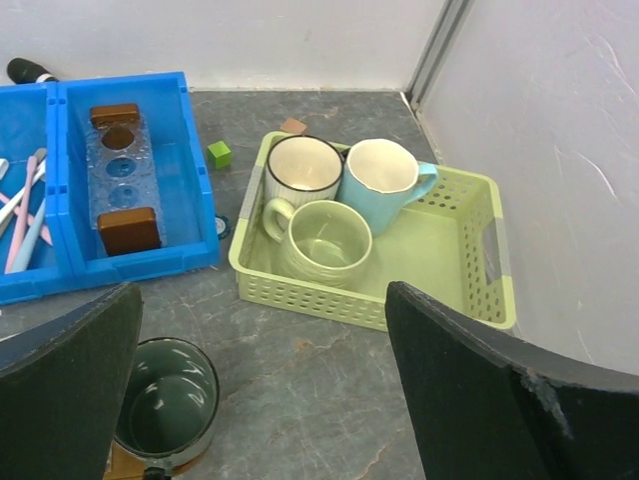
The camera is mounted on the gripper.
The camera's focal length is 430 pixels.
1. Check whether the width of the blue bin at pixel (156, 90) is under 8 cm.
Nope
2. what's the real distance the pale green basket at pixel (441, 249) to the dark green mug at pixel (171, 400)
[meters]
0.383
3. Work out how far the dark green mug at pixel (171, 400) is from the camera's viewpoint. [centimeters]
40.4
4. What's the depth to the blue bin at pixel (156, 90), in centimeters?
54.5
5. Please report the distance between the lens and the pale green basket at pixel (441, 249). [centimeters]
56.5
